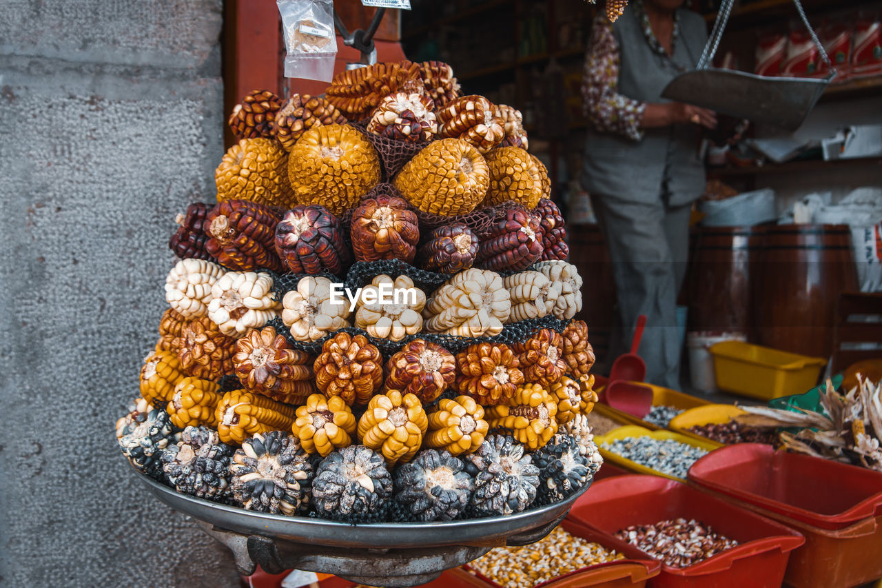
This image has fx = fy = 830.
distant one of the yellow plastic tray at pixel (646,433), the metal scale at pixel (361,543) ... yellow plastic tray
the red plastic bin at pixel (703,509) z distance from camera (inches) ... 47
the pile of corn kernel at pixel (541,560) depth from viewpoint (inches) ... 43
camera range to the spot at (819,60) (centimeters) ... 225
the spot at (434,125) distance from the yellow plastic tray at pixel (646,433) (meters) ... 0.88
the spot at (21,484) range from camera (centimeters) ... 113
